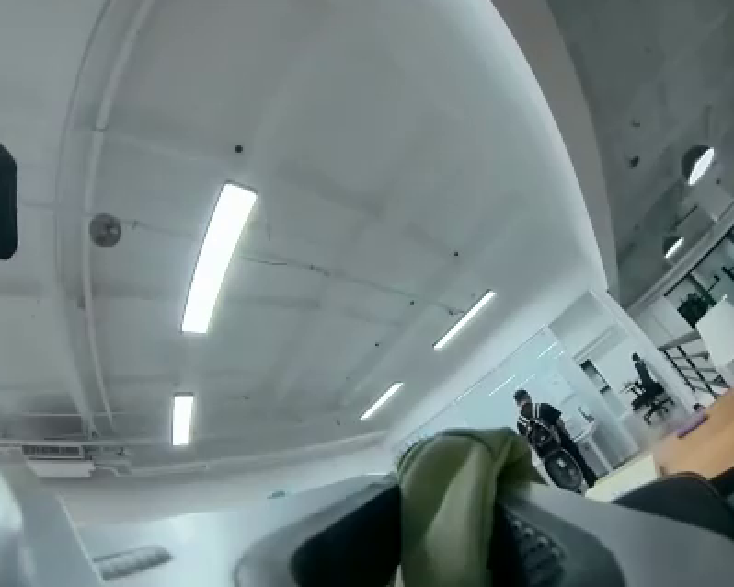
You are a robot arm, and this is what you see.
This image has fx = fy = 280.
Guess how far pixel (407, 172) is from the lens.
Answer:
277.4 centimeters
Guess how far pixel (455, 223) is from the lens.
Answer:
349.6 centimeters
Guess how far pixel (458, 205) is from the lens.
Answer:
328.3 centimeters
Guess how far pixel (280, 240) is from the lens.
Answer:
284.7 centimeters
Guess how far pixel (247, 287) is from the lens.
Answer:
307.1 centimeters
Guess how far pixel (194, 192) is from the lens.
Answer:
218.7 centimeters
